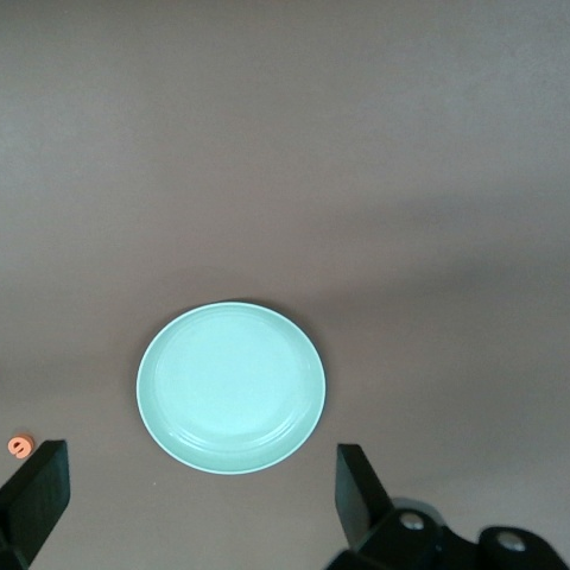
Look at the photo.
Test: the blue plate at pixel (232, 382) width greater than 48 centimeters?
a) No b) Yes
a) No
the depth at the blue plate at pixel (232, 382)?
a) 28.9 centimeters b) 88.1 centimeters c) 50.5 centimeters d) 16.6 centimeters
c) 50.5 centimeters
